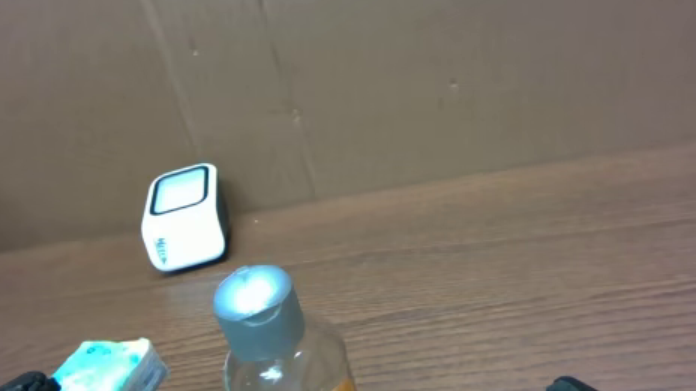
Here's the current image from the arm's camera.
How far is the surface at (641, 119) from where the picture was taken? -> It's about 56.4 cm away.
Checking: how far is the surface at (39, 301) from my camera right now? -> I'd say 56.8 cm.
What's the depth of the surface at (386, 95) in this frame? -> It's about 58.7 cm away.
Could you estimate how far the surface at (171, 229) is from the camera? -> 52.9 cm.
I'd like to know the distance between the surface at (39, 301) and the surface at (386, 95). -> Close to 49.5 cm.
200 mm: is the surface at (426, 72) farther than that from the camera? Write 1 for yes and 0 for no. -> 1
